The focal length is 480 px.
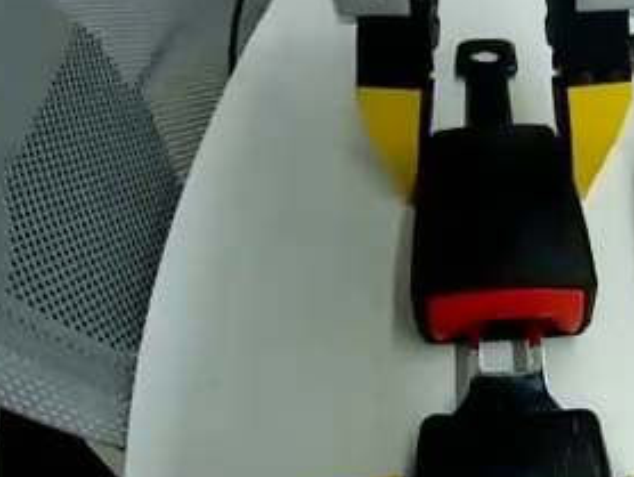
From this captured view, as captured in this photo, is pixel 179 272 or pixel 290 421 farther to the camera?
pixel 179 272

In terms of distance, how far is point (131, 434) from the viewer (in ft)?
0.540

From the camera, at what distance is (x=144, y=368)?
0.178m

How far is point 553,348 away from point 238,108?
7.58 inches

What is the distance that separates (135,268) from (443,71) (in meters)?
0.169

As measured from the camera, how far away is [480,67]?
0.200 m

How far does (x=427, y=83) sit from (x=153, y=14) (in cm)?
23.1

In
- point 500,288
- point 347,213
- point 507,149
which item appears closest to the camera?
point 500,288

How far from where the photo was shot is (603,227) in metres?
0.150

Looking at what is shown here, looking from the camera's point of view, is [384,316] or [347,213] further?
[347,213]

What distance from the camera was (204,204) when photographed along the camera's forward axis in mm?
216

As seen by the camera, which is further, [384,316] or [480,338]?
[384,316]

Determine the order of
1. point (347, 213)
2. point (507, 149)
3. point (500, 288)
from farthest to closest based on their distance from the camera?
point (347, 213)
point (507, 149)
point (500, 288)

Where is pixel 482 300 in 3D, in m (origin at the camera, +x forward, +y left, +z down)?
(0.121, -0.043, 0.016)

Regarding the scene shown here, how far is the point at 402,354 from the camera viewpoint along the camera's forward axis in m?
0.148

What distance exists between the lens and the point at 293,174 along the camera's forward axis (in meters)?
0.208

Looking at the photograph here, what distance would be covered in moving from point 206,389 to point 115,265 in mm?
76

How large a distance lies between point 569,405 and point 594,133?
0.287 feet

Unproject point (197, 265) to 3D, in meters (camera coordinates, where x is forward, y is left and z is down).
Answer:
(0.197, 0.050, 0.010)

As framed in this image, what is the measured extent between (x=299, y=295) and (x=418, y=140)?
67 millimetres

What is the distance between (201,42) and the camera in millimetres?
310

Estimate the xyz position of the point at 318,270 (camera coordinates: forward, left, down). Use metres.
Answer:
(0.176, 0.000, 0.011)

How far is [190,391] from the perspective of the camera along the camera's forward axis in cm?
16.6
